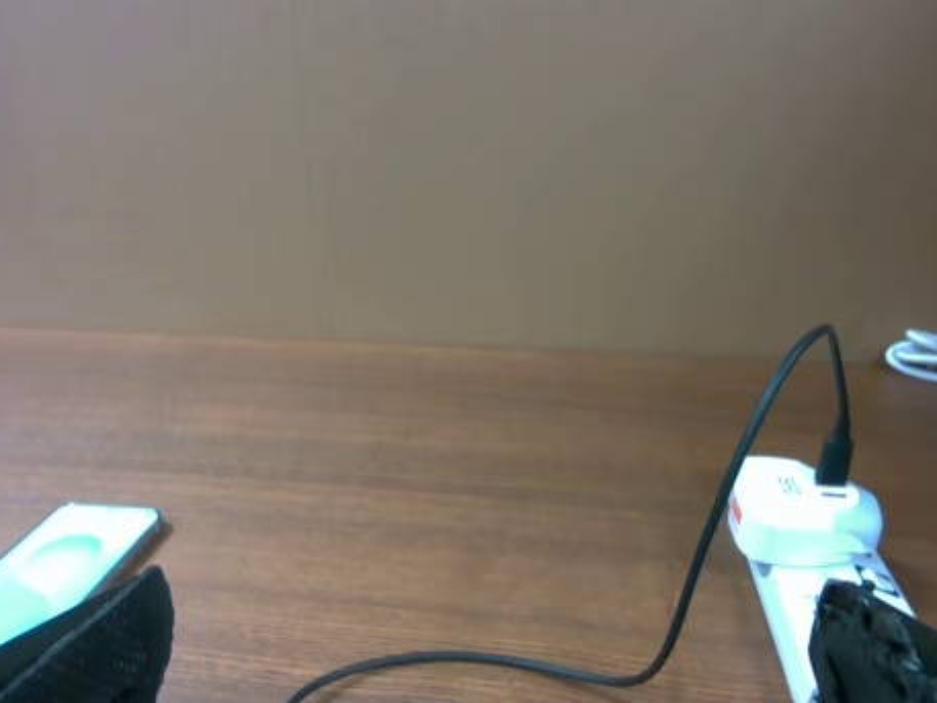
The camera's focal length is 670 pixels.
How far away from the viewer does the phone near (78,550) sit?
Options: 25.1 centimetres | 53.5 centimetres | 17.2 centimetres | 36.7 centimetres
36.7 centimetres
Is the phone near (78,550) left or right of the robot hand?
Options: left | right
left
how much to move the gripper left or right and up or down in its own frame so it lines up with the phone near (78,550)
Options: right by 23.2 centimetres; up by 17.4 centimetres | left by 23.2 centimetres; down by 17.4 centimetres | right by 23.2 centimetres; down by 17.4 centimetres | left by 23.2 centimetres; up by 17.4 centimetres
left by 23.2 centimetres; down by 17.4 centimetres
